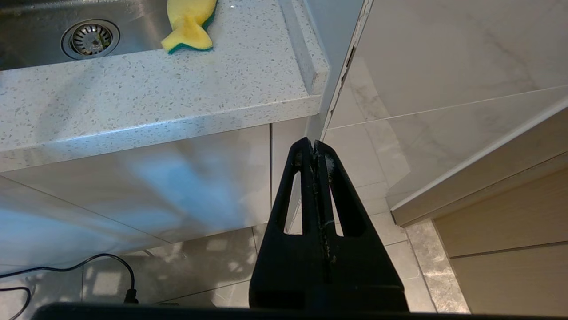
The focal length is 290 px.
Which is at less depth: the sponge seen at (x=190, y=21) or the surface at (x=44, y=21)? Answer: the sponge seen at (x=190, y=21)
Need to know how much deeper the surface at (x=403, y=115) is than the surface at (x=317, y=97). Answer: 47 mm
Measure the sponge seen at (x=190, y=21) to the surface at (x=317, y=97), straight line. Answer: 164 mm
